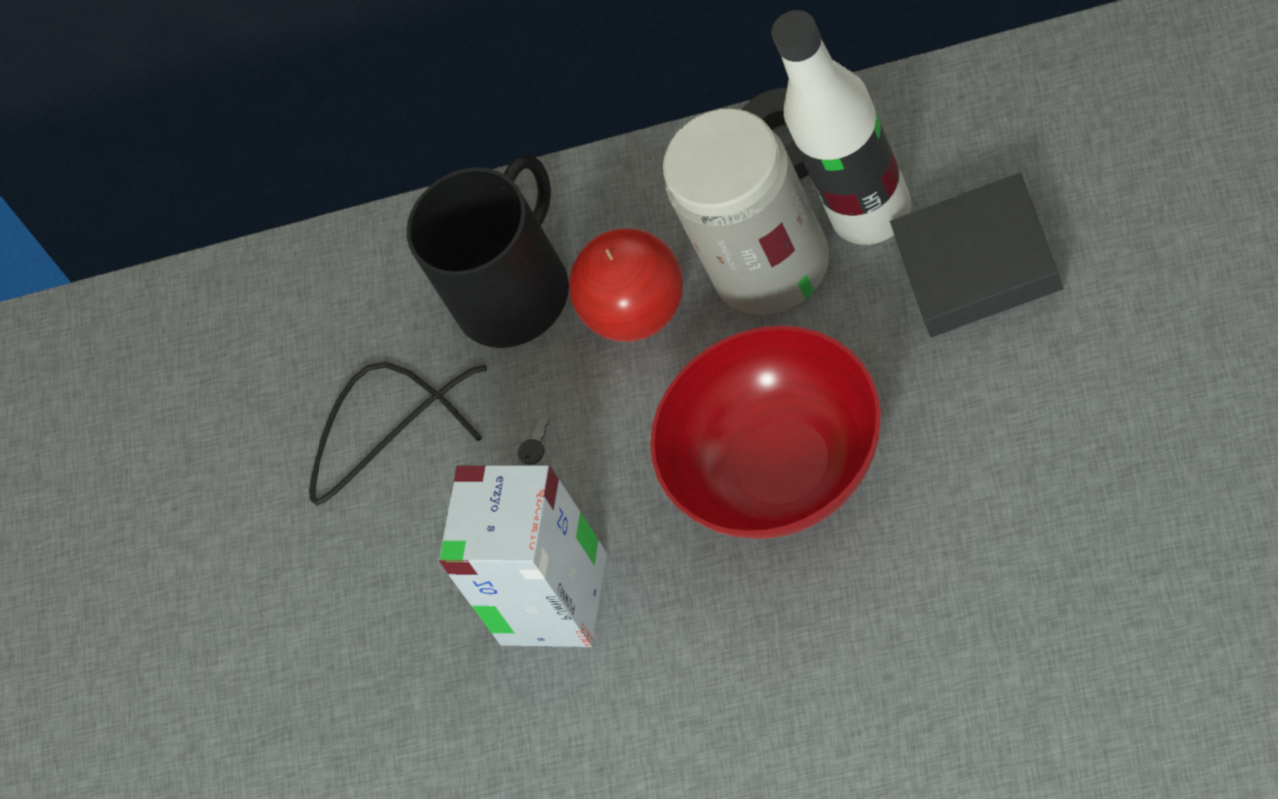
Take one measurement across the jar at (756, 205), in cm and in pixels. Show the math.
Actual size ~ 8.5 cm
Edge pixels: (690, 238), (800, 184)
Size in pixels = sqrt((800 - 690)**2 + (238 - 184)**2) = 123 px
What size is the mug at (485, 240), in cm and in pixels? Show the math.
Actual size ~ 13.4 cm
Edge pixels: (468, 167), (511, 345)
Size in pixels = sqrt((511 - 468)**2 + (345 - 167)**2) = 183 px
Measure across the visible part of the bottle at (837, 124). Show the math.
Actual size ~ 5.9 cm
Edge pixels: (795, 142), (874, 109)
Size in pixels = sqrt((874 - 795)**2 + (142 - 109)**2) = 86 px
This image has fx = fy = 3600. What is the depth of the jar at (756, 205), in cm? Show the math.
Depth = focal length * actual size / size in pixels = 3600 * 8.5 / 123 = 248.8 cm
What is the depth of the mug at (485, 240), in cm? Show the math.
Depth = focal length * actual size / size in pixels = 3600 * 13.4 / 183 = 263.6 cm
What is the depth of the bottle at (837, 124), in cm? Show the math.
Depth = focal length * actual size / size in pixels = 3600 * 5.9 / 86 = 247.0 cm
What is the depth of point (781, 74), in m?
3.130
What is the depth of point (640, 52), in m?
3.079
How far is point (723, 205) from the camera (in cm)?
245.5
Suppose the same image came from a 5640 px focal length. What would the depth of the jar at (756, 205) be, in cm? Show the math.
Depth = focal length * actual size / size in pixels = 5640 * 8.5 / 123 = 389.8 cm
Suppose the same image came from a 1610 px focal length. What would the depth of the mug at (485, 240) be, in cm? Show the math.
Depth = focal length * actual size / size in pixels = 1610 * 13.4 / 183 = 117.9 cm
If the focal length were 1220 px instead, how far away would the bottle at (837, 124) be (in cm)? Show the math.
Depth = focal length * actual size / size in pixels = 1220 * 5.9 / 86 = 83.7 cm
